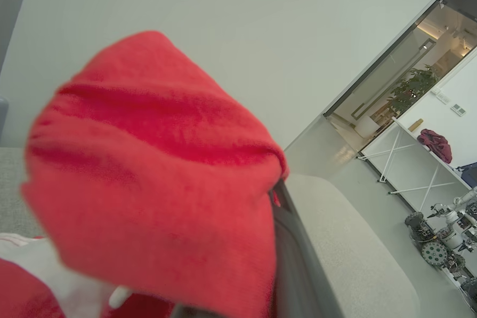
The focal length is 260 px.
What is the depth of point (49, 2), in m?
0.41
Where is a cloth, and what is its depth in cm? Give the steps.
Pixel: (430, 138)
Edges: (421, 131), (451, 155)
Size in the image = √((451 − 421)² + (155 − 131)²) = 38 px
Physical size ≈ 44.7 cm
Depth = focal length × physical size / size in the image = 260 × 44.7 / 38 = 305.8 cm
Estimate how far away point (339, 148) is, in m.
3.57
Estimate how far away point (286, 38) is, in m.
0.71
